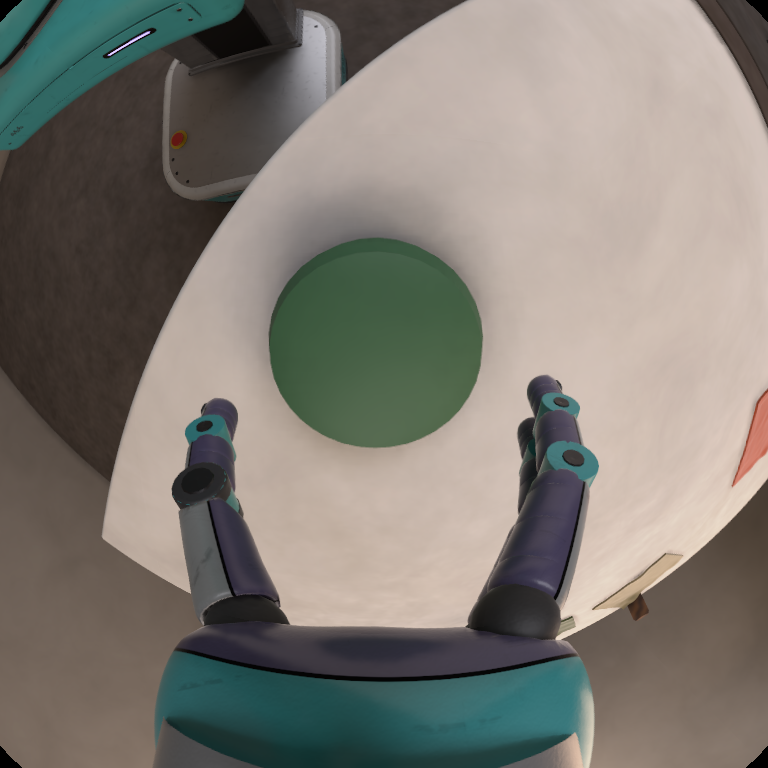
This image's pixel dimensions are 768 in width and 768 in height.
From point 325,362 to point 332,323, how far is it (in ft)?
0.061

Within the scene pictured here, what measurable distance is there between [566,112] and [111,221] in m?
1.285

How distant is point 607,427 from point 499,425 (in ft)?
0.341

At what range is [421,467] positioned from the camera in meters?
0.224

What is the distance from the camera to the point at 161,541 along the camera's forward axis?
0.286m

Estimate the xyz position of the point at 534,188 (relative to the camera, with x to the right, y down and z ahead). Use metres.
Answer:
(0.082, -0.106, 0.137)

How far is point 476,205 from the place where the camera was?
14.3 centimetres

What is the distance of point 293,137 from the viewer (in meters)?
0.124

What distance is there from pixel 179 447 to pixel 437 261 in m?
0.229

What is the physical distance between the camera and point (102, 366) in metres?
0.973

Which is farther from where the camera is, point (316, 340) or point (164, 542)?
point (164, 542)

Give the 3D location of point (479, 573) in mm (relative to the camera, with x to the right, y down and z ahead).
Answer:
(110, 218, 310)

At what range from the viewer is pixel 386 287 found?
0.125m

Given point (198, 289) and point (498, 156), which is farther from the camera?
point (198, 289)

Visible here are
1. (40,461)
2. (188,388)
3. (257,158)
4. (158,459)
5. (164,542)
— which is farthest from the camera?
(40,461)

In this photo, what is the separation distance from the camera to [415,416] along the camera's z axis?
155 millimetres

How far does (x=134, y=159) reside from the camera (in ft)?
2.060

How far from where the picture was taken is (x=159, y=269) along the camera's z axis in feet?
2.697

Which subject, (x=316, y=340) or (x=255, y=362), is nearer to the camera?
(x=316, y=340)

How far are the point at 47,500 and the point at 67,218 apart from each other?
1.379 m

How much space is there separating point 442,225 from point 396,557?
0.288 meters

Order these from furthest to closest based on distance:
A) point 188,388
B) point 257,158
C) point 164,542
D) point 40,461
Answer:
point 40,461
point 257,158
point 164,542
point 188,388

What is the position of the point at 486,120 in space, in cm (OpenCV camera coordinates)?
(5.3, -13.7, 12.0)
